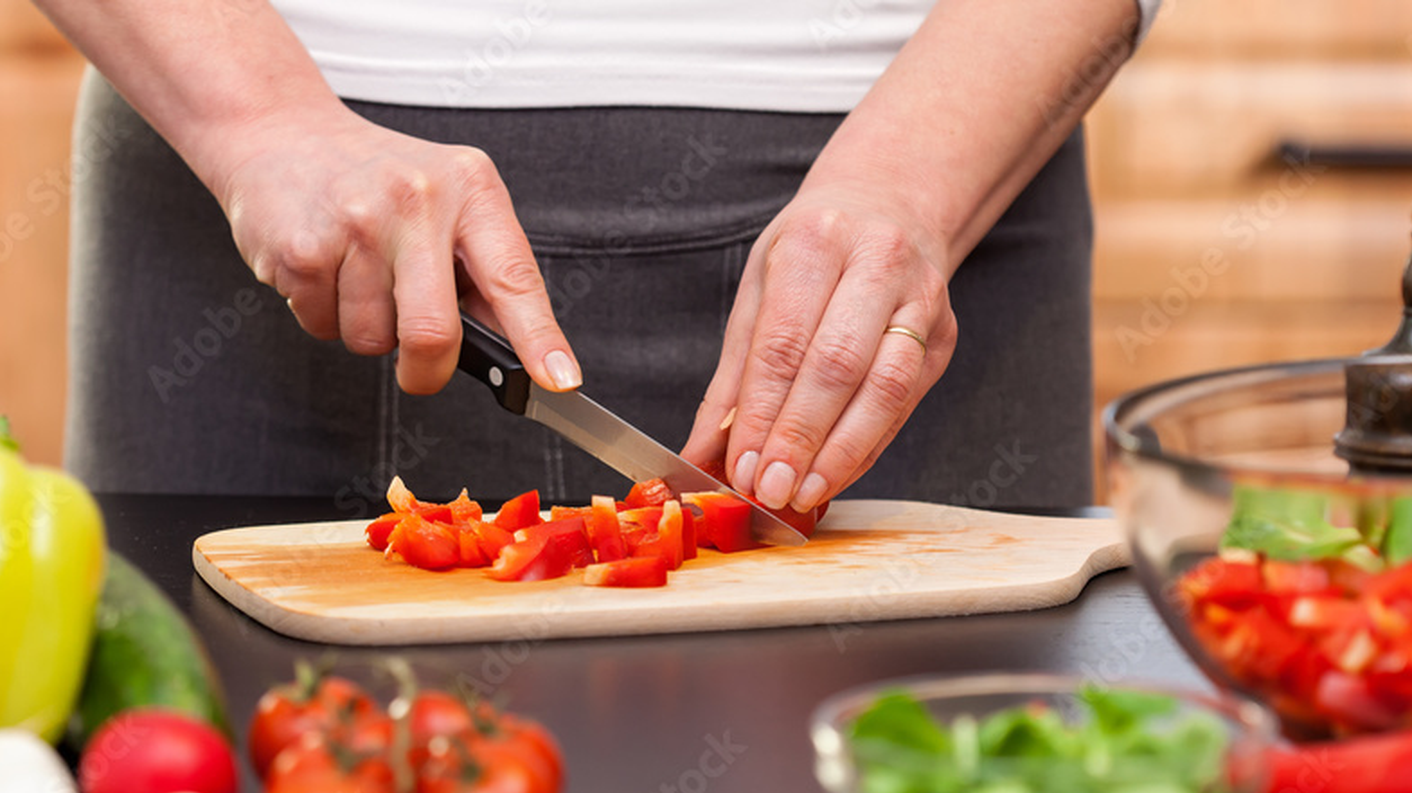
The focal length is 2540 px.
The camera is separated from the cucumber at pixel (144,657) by 67.1 cm.
